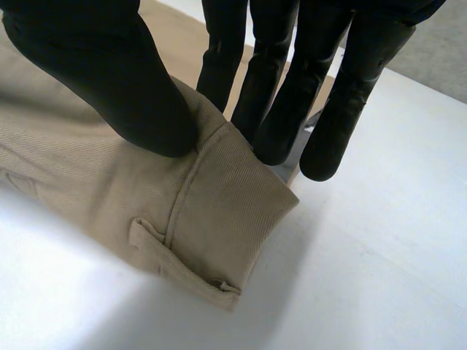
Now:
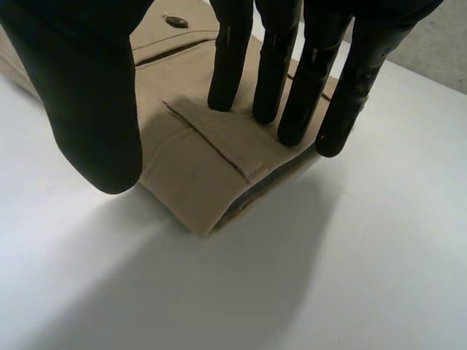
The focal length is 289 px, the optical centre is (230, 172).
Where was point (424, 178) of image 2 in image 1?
[441, 225]
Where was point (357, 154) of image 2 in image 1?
[378, 202]
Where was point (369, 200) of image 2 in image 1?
[391, 256]
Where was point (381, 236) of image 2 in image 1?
[403, 296]
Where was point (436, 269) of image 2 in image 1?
[455, 329]
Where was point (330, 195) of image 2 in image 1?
[356, 253]
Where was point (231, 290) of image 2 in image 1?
out of view
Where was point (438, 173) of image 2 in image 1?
[455, 218]
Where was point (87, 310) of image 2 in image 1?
out of view
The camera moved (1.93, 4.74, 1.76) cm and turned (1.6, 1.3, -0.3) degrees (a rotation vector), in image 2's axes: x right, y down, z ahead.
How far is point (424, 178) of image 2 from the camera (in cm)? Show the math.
Same point in image 1: (441, 225)
Lens distortion: small
Without the rotation = (441, 225) rotated by (-1.6, -1.3, 0.3) degrees = (432, 234)
Shift in y = 234 - 178 = 56 px
Pixels from centre = 234 - 172 = 62 px
Depth = (focal length * move down - pixels from centre * move ahead) / shift = (289 * 4.74 - 62 * 1.76) / 56 = (1369.86 - 109.12) / 56 = 1260.74 / 56 = 22.5 cm
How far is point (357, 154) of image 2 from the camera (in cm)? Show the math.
Same point in image 1: (378, 202)
Lens distortion: small
Without the rotation = (378, 202) rotated by (-1.6, -1.3, 0.3) degrees = (370, 211)
Shift in y = 211 - 154 = 57 px
Pixels from centre = 211 - 172 = 39 px
Depth = (focal length * move down - pixels from centre * move ahead) / shift = (289 * 4.74 - 39 * 1.76) / 57 = (1369.86 - 68.64) / 57 = 1301.22 / 57 = 22.8 cm
